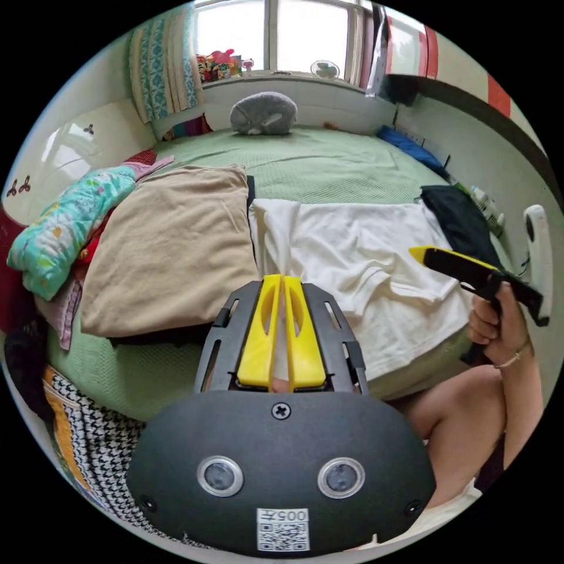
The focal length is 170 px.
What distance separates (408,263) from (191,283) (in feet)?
1.320

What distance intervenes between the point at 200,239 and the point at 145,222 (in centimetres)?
11.2

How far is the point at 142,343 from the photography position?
8.47 inches

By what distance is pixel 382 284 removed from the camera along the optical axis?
26.8cm

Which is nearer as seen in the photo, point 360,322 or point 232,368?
point 232,368

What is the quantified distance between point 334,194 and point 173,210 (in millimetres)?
405

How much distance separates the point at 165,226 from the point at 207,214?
0.245ft

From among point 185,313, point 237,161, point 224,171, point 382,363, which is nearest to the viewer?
point 185,313

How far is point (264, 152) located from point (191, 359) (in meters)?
0.807

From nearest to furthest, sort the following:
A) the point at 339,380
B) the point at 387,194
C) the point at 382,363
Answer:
the point at 339,380
the point at 382,363
the point at 387,194

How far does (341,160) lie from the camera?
22.97 inches

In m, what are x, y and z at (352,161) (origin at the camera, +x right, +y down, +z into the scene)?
(0.314, -0.568, 0.597)

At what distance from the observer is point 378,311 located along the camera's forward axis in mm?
253

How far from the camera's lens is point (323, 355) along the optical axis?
0.072 meters

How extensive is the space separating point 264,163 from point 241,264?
496mm

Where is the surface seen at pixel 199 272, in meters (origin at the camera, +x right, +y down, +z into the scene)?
(-0.116, -0.017, 0.208)

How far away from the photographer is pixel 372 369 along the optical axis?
0.711 feet

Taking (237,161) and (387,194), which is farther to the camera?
(237,161)

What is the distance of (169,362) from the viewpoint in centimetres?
21.5

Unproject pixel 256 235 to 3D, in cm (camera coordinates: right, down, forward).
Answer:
(-4.8, -8.5, 27.2)

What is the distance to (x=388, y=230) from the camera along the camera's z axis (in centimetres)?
34.8

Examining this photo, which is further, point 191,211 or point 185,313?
point 191,211

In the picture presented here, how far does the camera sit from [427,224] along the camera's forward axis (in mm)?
370
